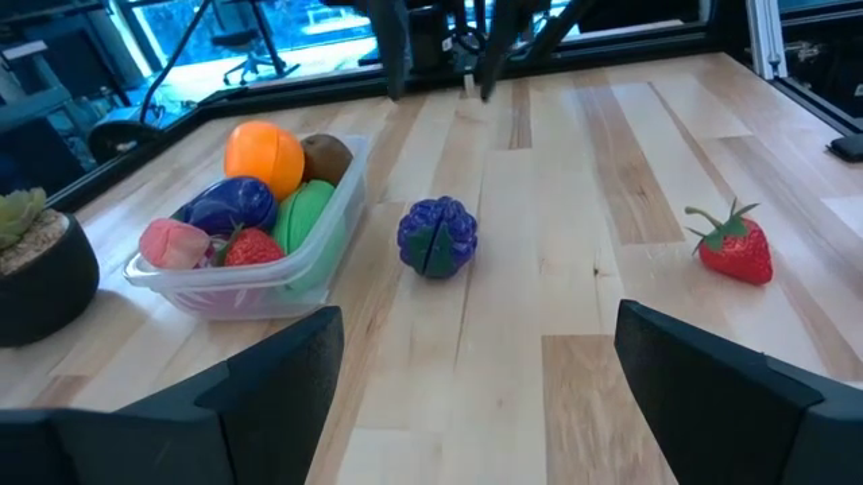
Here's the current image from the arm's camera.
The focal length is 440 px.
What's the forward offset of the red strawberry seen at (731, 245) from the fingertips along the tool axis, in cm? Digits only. 11.5
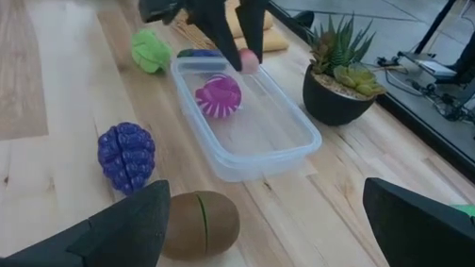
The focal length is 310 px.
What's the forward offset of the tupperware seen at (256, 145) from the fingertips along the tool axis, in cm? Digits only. 24.3
